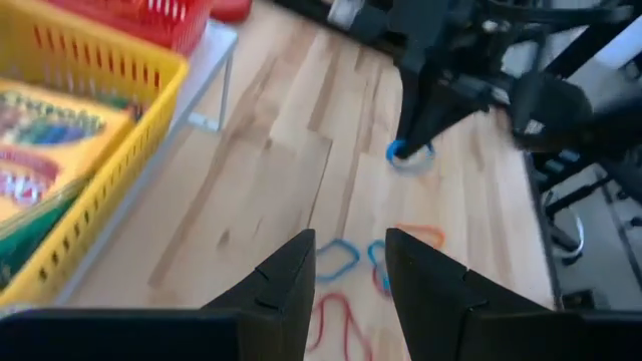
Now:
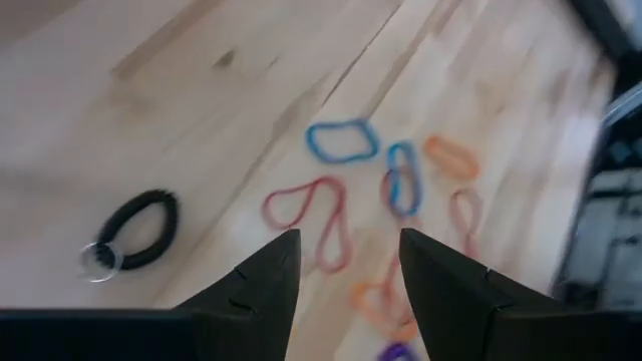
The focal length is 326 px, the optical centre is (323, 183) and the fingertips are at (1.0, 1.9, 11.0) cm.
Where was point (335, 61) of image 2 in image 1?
[301, 201]
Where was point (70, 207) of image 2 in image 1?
out of view
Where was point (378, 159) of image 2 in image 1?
[363, 262]
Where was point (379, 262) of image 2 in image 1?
[398, 351]
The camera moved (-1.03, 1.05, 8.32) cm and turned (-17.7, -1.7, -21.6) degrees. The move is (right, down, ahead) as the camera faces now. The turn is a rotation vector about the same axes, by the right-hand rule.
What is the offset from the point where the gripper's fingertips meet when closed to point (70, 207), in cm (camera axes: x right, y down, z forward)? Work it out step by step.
Same point in image 1: out of view, so can't triangulate
Estimated depth ≈ 20.3 cm
Right of the camera ≈ -16.0 cm
Down from the camera ≈ 1.5 cm
From the fingertips = (right, down, depth) − fingertips = (-16.0, 1.5, 20.3) − (1.0, 1.9, 11.0) = (-17.0, -0.4, 9.3) cm
Between the fingers? no
